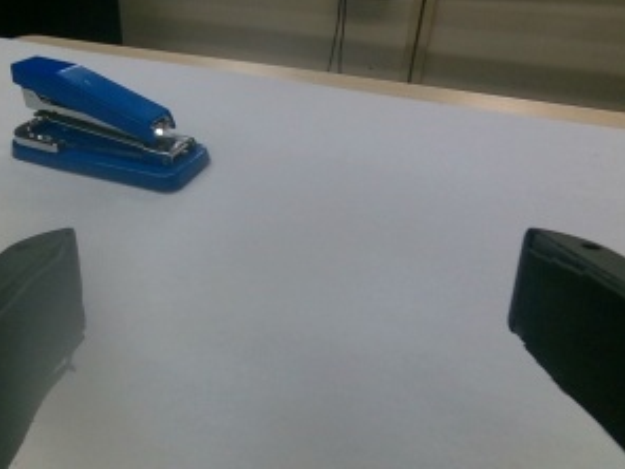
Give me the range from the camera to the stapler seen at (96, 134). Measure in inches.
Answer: About 11.3 inches
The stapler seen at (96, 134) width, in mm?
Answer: About 59 millimetres
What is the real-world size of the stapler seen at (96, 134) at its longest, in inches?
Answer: About 4.7 inches
